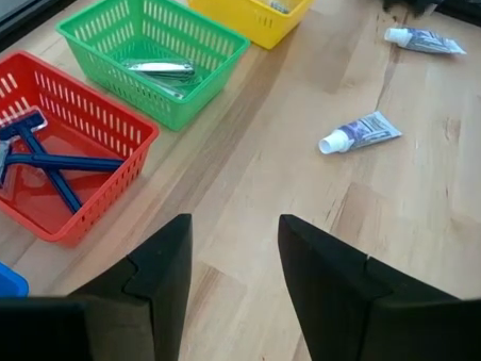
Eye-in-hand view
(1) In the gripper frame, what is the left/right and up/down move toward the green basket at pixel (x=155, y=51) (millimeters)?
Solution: 69 millimetres to the left and 51 millimetres up
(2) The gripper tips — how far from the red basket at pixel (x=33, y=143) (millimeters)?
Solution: ~239 millimetres
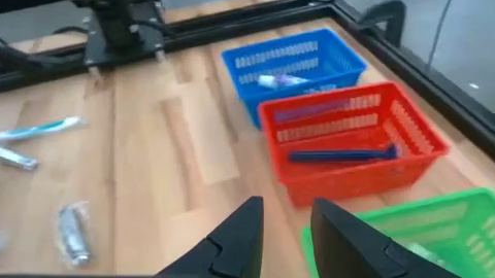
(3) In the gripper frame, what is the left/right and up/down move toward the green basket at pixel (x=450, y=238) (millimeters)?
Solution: 149 millimetres to the right and 111 millimetres down
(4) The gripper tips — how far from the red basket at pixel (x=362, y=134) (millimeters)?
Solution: ~295 millimetres
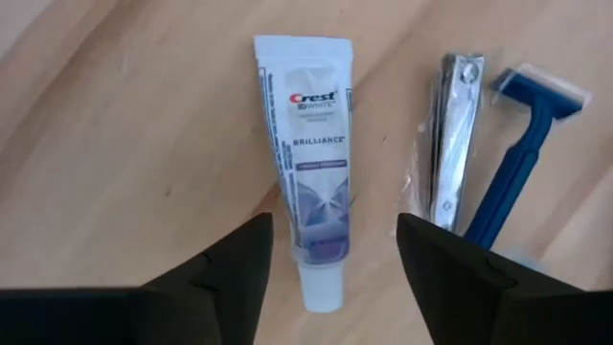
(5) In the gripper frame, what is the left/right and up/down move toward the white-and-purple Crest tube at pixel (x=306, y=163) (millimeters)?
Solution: 11 millimetres to the left and 24 millimetres up
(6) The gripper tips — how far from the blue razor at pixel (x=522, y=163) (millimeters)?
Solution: ~86 millimetres
